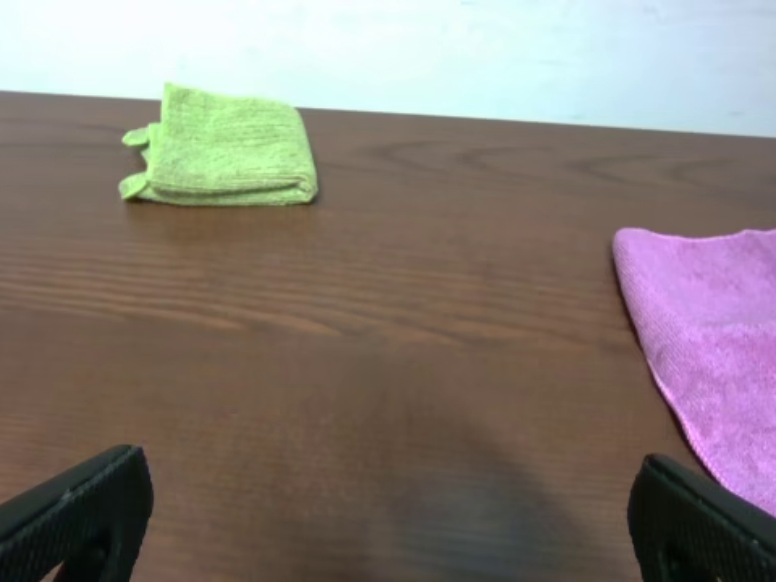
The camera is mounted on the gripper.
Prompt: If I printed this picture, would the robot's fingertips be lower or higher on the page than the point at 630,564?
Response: In the picture, the robot's fingertips appear higher than the point at 630,564.

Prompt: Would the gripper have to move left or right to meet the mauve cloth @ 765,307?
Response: That's right.

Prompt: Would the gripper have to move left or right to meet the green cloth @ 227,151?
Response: That's left.

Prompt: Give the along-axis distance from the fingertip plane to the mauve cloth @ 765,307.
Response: I'd say 24.2 centimetres.

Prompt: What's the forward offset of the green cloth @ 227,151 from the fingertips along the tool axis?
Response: Close to 37.0 centimetres.

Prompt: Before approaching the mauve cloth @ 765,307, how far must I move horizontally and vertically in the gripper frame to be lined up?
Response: Go 25.7 centimetres to the right and 9.2 centimetres down.

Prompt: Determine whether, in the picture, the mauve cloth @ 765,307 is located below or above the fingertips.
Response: In the picture, the mauve cloth @ 765,307 is above the fingertips.

